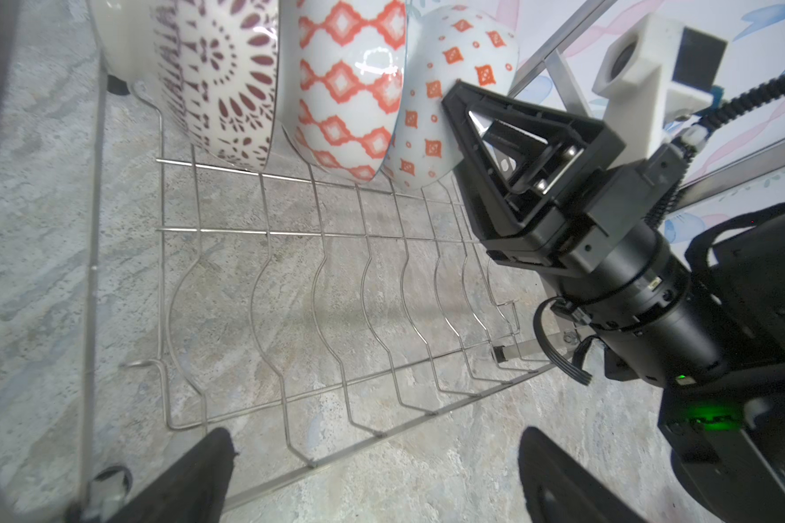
<question>camera image wise should i go up or down to be aiming at the white bowl seen at column 463, row 47</question>
<answer>Up, toward the white bowl seen at column 463, row 47.</answer>
<question>You're trying to reach the white bowl seen at column 463, row 47. Move left or right?</question>
<answer>Pretty sure it's right.</answer>
<question>How far away along the pointing direction is the white bowl seen at column 463, row 47 from the gripper fingertips, in centimetres?</question>
<answer>13.1 centimeters from the fingertips.</answer>
